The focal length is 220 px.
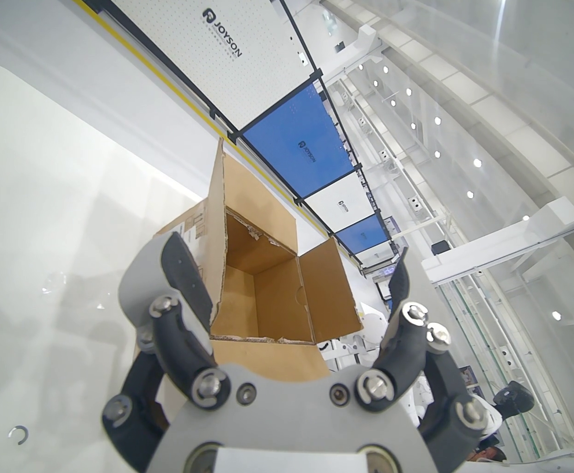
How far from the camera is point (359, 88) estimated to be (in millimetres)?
6743

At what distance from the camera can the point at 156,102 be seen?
5.553ft

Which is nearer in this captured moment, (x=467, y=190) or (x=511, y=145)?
(x=511, y=145)

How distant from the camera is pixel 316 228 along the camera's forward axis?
4.142 meters

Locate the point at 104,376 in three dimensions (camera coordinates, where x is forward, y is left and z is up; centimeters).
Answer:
(28.3, 24.7, -18.9)

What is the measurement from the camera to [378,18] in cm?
547.7

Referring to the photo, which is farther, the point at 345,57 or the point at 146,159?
the point at 345,57

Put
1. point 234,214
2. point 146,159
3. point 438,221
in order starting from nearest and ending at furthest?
point 234,214
point 146,159
point 438,221

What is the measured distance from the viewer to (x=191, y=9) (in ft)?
5.338

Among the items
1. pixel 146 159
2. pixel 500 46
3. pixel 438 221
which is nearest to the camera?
pixel 146 159

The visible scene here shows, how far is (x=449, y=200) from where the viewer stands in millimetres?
5793

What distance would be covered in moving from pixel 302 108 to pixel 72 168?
100.07 inches

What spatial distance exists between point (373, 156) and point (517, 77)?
3.498 m

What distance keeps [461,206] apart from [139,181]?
7.195 metres

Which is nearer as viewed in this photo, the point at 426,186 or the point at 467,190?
the point at 467,190

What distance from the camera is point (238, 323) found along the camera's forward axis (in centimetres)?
52.4

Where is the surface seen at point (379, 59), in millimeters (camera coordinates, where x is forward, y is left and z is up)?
(5920, -2557, 4971)

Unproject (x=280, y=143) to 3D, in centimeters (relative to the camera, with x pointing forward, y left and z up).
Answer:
(279.8, 7.5, 118.2)

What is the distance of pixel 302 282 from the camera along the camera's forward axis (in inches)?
22.12

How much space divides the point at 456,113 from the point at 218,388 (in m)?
6.689

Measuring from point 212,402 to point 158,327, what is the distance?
3.2cm

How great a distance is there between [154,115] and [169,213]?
1.582m

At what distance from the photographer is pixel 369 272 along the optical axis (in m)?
5.823
